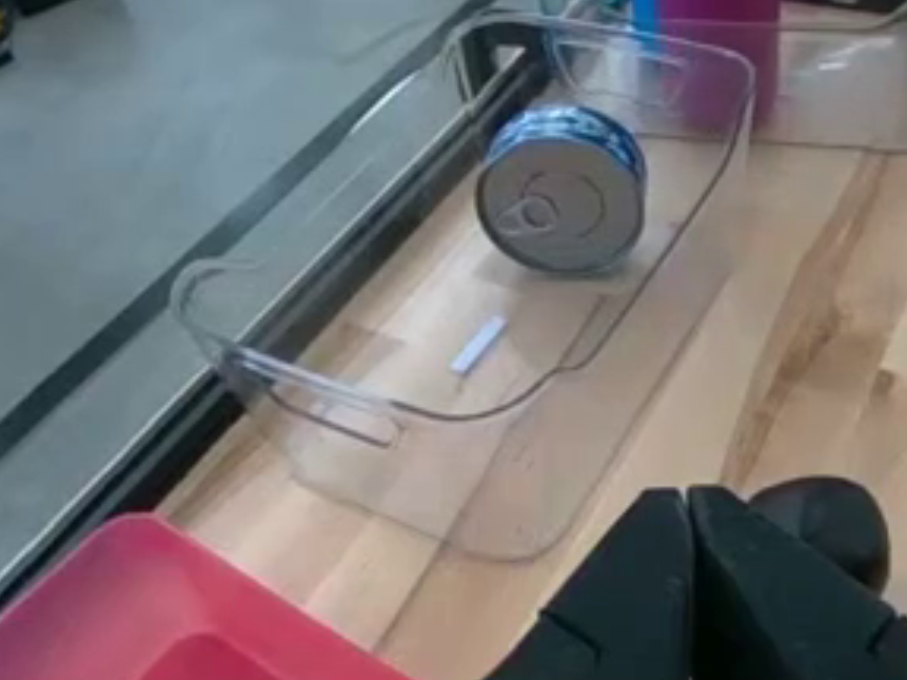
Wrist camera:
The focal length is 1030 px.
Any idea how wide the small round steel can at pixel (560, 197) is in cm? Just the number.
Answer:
8.2
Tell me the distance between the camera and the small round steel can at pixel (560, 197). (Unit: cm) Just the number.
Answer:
51.1
